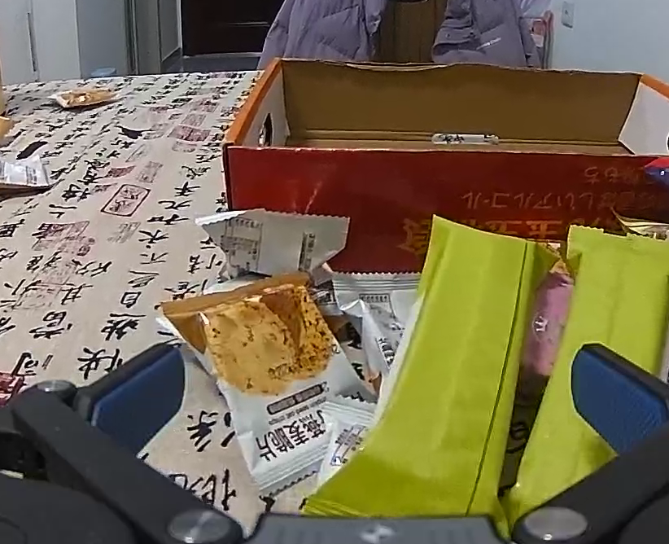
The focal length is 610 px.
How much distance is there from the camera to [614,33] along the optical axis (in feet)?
5.051

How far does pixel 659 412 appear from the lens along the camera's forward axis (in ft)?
0.317

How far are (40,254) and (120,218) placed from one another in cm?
6.1

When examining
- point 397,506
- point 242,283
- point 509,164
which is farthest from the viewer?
point 509,164

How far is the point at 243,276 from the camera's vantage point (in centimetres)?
26.7

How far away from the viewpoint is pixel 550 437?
0.171 meters

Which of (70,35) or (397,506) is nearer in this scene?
(397,506)

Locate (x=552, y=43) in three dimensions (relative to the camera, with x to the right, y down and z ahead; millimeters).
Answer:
(786, -817, 1994)

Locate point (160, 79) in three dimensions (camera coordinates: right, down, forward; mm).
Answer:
(-224, -239, 726)

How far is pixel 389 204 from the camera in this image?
0.964ft

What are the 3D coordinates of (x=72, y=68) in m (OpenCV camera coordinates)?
(-1.237, -0.905, 2.533)

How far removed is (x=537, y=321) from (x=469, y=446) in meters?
0.067

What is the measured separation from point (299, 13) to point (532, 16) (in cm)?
130.9

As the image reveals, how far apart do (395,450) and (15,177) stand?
37.5 centimetres

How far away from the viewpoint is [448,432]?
0.162m

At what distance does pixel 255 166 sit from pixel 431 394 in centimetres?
15.7

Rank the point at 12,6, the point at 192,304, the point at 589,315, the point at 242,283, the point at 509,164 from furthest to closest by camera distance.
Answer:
the point at 12,6
the point at 509,164
the point at 242,283
the point at 192,304
the point at 589,315

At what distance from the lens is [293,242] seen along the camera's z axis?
25.2cm

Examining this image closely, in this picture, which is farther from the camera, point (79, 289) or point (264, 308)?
point (79, 289)

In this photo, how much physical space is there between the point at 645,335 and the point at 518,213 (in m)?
0.122

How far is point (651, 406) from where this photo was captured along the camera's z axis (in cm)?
10.0

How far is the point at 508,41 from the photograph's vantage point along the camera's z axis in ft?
4.019

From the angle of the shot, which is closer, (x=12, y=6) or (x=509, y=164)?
(x=509, y=164)
